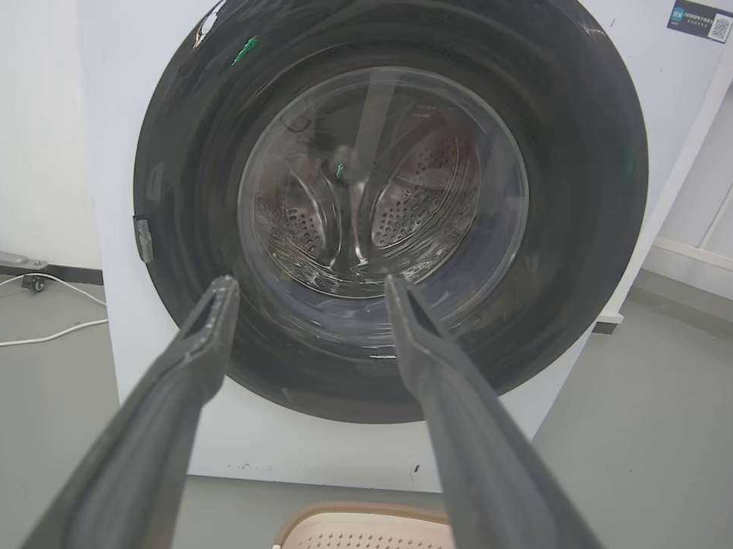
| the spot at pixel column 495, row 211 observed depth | 17.0 inches |
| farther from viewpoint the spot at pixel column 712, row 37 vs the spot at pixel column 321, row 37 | the spot at pixel column 712, row 37 |
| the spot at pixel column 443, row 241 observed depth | 18.9 inches |
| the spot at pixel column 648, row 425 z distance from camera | 37.0 inches |
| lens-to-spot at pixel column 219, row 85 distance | 12.2 inches |
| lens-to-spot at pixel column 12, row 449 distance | 22.7 inches |
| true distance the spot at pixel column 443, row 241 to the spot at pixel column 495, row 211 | 2.9 inches |
